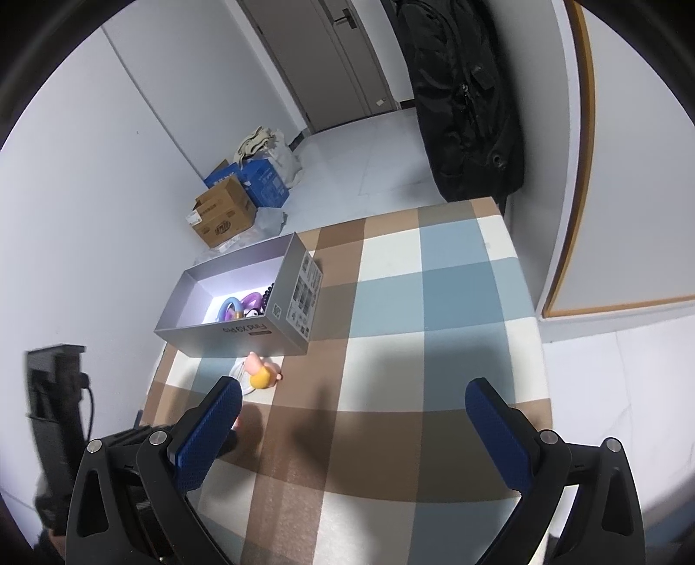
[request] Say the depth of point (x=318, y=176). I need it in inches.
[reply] 58.2in
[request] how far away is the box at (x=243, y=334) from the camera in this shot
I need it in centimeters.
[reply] 21.2cm
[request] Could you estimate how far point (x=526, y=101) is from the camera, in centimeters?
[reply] 23.8cm
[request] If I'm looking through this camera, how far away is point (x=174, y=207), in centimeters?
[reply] 99.8cm
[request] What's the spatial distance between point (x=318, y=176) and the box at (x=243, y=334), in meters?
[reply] 1.491m
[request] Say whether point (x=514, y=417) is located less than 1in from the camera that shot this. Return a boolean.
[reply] false
